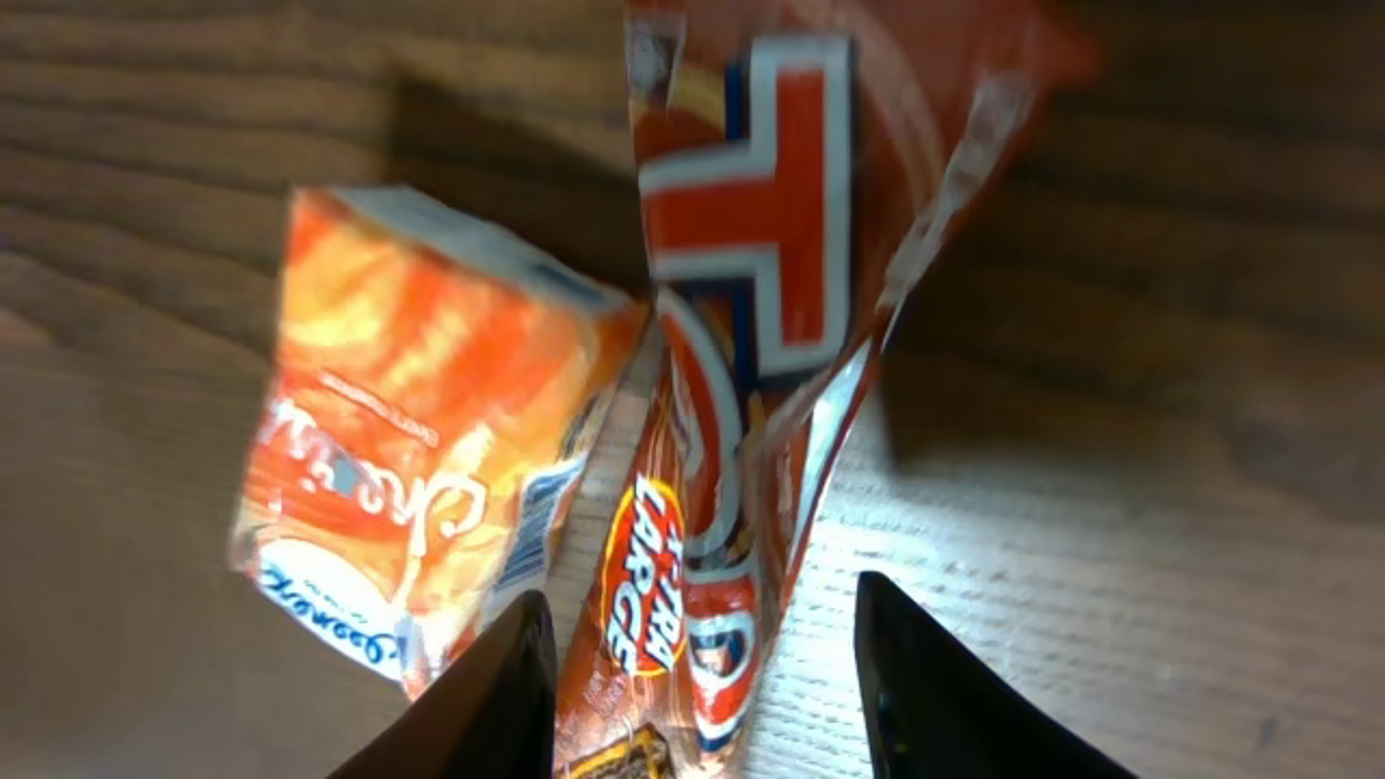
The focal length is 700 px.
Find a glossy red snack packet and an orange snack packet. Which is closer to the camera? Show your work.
Glossy red snack packet: pixel (829, 111), depth: about 6.4 cm
Orange snack packet: pixel (455, 349), depth: about 9.2 cm
Depths: 6.4 < 9.2
Closer: glossy red snack packet
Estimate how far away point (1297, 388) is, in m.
0.090
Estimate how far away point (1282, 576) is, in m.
0.097
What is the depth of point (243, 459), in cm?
15.7
